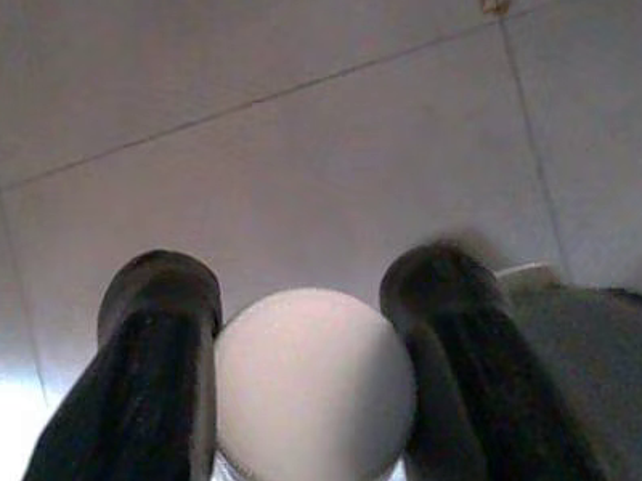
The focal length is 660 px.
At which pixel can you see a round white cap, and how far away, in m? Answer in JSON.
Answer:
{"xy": [312, 393], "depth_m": 0.080}

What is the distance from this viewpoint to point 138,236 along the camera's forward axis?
2.246 feet

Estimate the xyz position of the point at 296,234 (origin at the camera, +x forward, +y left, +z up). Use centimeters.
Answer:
(64.2, 2.6, 0.6)

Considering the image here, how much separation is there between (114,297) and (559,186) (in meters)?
0.56

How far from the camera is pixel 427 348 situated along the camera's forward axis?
7.9 cm

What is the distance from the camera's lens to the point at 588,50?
0.58 meters

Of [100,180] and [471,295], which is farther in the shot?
[100,180]

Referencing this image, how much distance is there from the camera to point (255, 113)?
2.113ft

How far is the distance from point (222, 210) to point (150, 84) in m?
0.16

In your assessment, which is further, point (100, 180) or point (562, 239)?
point (100, 180)

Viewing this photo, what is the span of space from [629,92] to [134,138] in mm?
470

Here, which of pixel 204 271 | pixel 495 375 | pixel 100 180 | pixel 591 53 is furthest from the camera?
pixel 100 180

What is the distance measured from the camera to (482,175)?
603mm

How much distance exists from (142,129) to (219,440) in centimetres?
64.1

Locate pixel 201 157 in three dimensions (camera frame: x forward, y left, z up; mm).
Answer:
(660, 123, 85)

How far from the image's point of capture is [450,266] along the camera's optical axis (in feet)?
0.30

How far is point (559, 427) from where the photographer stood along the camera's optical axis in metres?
0.06

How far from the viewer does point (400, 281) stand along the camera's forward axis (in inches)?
3.64
